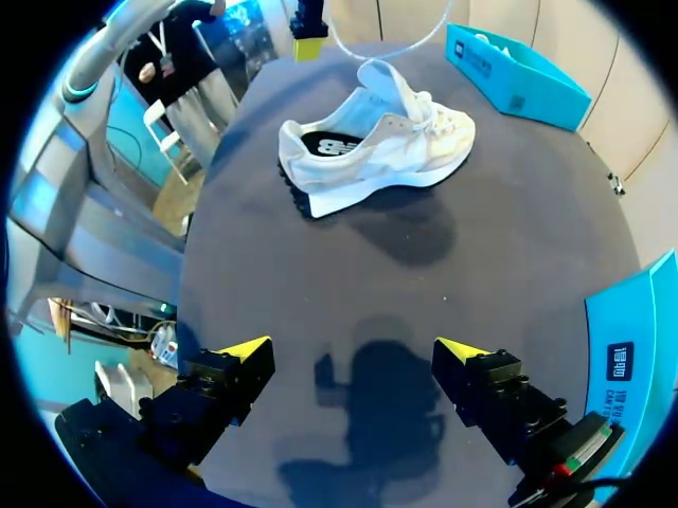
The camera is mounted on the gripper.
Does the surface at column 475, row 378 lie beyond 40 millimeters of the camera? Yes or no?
Yes.
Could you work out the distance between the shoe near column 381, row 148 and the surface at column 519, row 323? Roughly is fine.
263 millimeters.
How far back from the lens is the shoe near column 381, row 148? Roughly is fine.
219 millimeters.
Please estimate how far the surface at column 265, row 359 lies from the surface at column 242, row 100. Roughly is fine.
711 millimeters.
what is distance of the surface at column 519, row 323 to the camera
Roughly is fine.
210 millimeters.
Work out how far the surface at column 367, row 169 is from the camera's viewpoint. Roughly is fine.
237 millimeters.
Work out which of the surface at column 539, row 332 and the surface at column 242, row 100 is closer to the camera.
The surface at column 539, row 332.
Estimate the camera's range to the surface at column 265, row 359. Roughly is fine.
101 millimeters.
